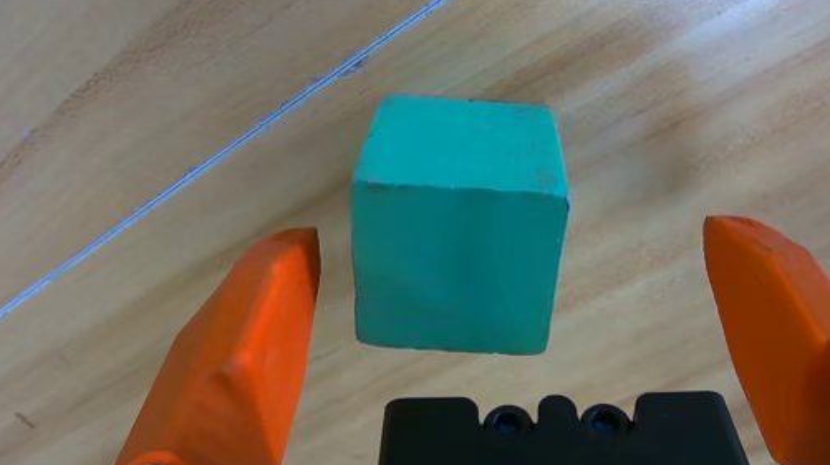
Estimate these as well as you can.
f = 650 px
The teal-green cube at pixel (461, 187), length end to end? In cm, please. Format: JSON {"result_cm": 5.5}
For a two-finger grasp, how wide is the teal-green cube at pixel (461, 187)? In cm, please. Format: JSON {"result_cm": 3.9}
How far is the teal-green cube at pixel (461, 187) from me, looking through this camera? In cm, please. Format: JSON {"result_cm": 11.7}
